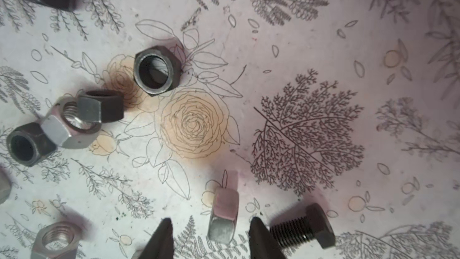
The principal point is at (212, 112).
(1) What is the camera-relative position of the black screw, in mm, with the axes x right, y up, z backward?
Solution: (48, -57, -109)
(2) pos of the silver nut relative to cam, x right, y up, z backward, in mm
Solution: (6, -46, -100)
